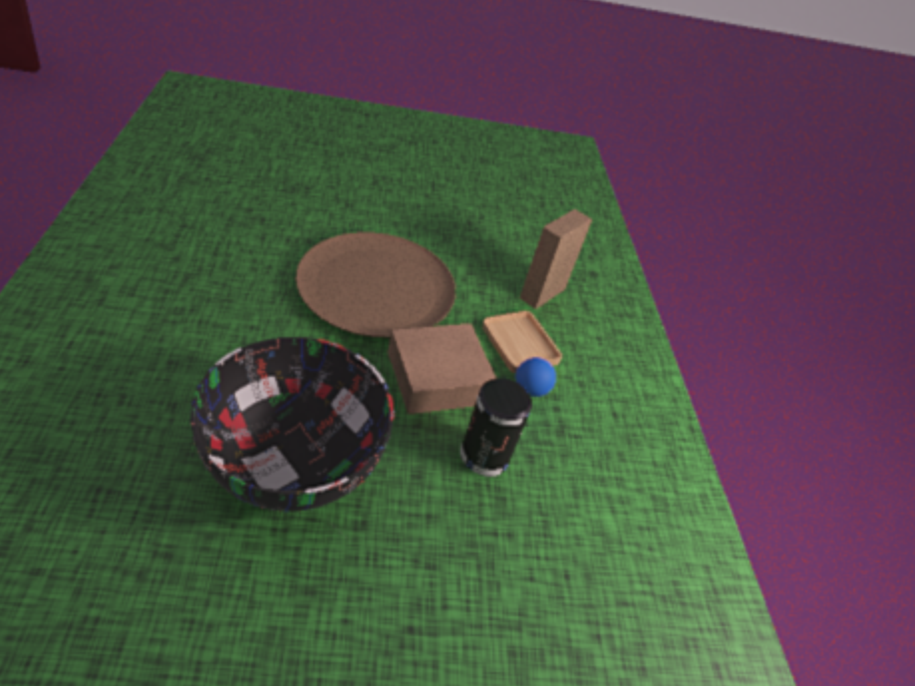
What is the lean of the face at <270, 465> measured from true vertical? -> 90 degrees
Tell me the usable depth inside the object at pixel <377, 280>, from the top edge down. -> 0.6 in
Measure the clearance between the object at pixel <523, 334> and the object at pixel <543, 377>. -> 0.4 in
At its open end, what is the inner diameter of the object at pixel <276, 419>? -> 8.6 in
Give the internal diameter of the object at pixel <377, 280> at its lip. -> 10.1 in
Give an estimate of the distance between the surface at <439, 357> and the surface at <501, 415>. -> 7.1 in
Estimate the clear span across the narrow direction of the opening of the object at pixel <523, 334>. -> 3.3 in
